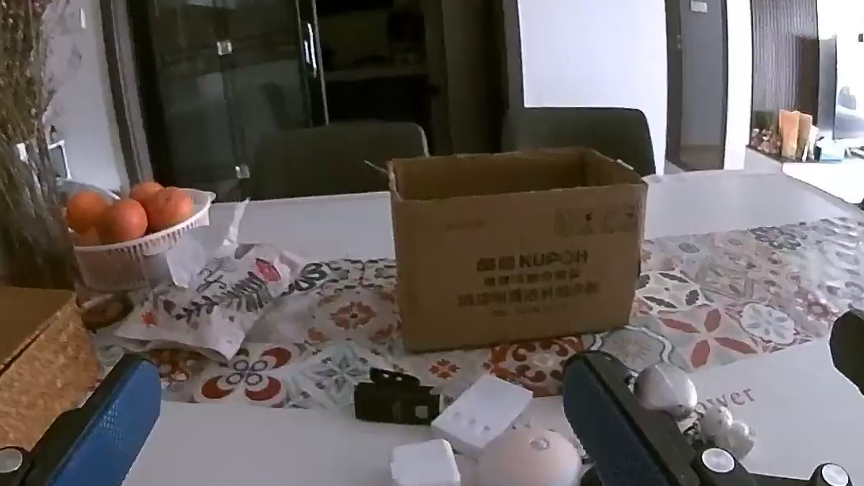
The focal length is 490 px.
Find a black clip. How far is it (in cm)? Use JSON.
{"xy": [395, 399], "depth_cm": 36.2}
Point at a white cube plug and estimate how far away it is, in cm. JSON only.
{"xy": [425, 476], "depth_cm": 28.2}
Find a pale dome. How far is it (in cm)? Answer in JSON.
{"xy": [528, 472], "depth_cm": 26.7}
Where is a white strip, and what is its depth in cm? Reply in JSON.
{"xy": [483, 414], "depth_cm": 34.3}
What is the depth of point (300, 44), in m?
1.743
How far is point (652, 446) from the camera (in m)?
0.067
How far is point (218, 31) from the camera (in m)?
1.758
